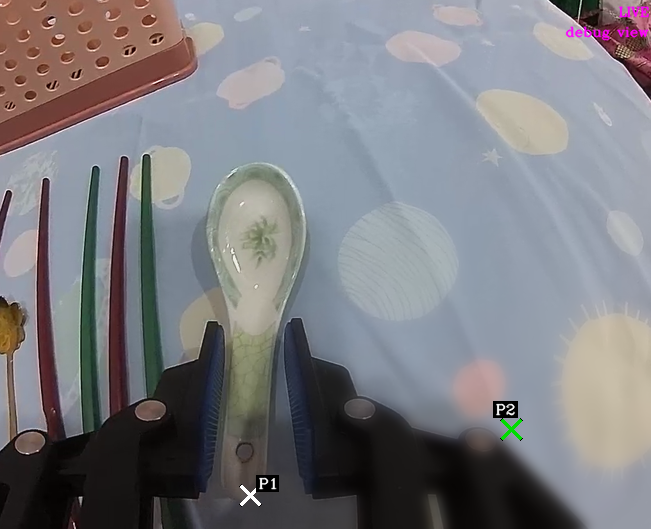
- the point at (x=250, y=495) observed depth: 11.5 cm
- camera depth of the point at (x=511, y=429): 11.8 cm
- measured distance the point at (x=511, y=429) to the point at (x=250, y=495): 9.0 cm
